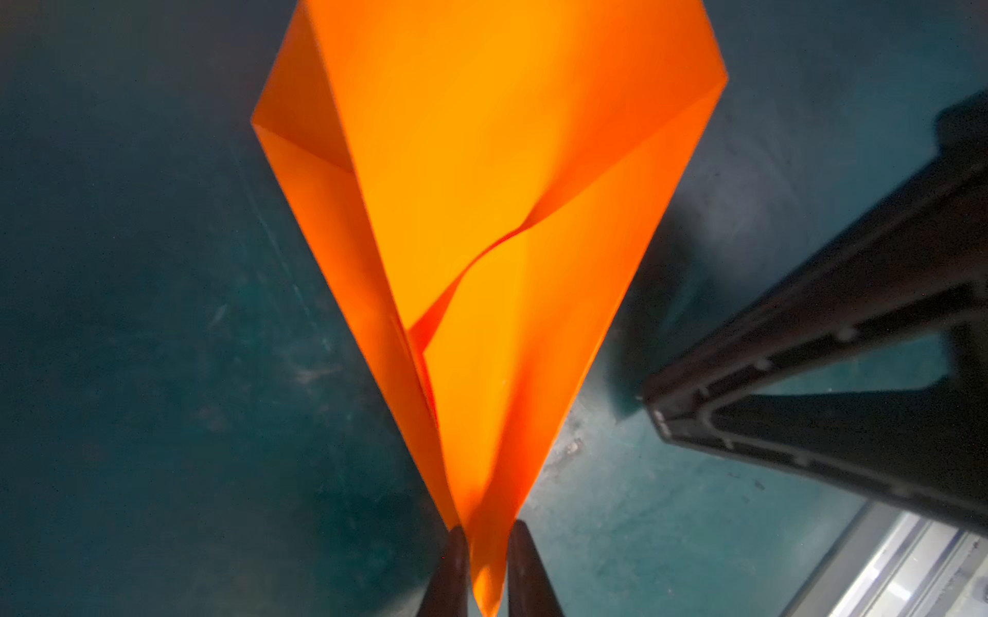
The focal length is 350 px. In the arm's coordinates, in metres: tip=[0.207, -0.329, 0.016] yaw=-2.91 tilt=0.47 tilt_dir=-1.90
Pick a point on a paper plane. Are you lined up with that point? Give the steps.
Paper plane: pixel (508, 214)
Where the gripper would land: (485, 529)
Offset right in the picture: about 0.001 m
Offset up in the picture: about 0.075 m
Picture right, in the arm's axes = (cos(yaw), sin(yaw)) = (cos(-2.91), sin(-2.91)) = (-0.973, -0.230)
Picture up, in the arm's axes = (-sin(yaw), cos(yaw)) = (0.230, -0.973)
Move = offset right * picture right + offset up * picture up = 0.001 * (-0.973, -0.230) + 0.075 * (0.230, -0.973) = (0.016, -0.073) m
Target = tip + move = (0.207, -0.329) + (0.016, -0.073) = (0.223, -0.402) m
Distance to move = sqrt(0.016^2 + (-0.073)^2) = 0.075 m
Lined up (within 0.02 m)? 0.075 >= 0.02, so no
